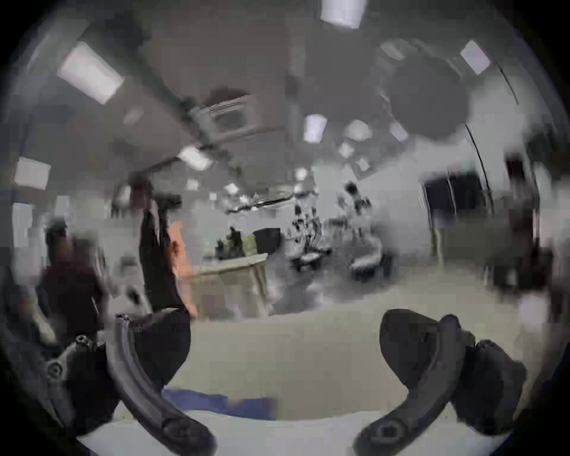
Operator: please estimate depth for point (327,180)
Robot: Roughly 5.96 m.
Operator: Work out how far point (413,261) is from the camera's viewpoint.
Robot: Roughly 2.52 m.
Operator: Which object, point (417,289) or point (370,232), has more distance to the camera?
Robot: Point (370,232).
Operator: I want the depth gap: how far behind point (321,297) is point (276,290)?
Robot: Roughly 0.74 m.
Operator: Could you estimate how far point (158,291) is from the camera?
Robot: Roughly 0.98 m.
